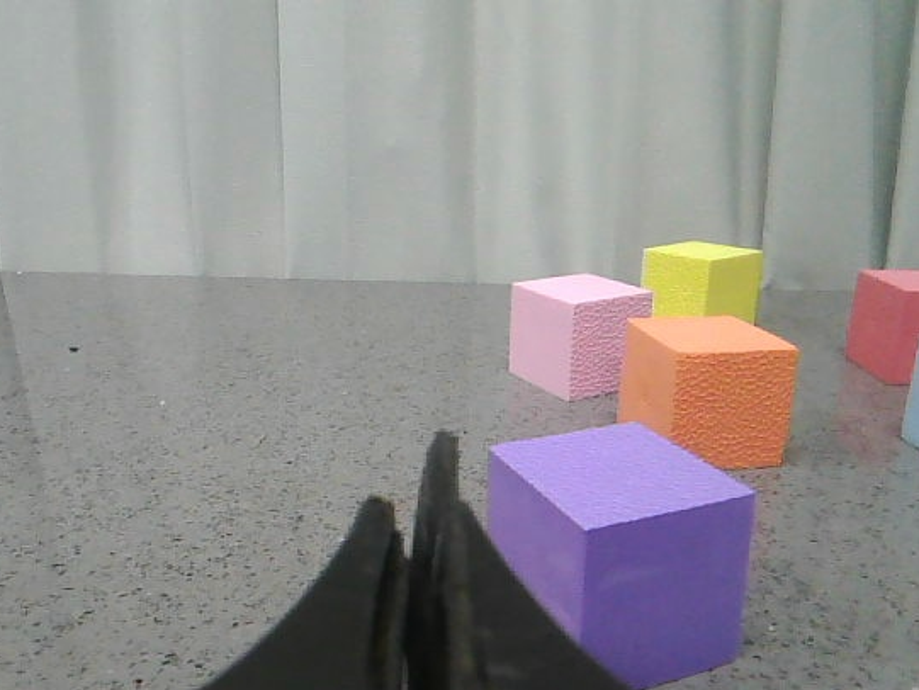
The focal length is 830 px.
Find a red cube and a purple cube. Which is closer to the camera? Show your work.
Red cube: at (901, 305), depth ≈ 50.4 cm
Purple cube: at (624, 531), depth ≈ 23.2 cm
Comparison: 23.2 < 50.4
Closer to the camera: purple cube
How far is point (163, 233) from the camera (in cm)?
81.0
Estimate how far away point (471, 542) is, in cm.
10.3
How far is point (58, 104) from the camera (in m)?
0.780
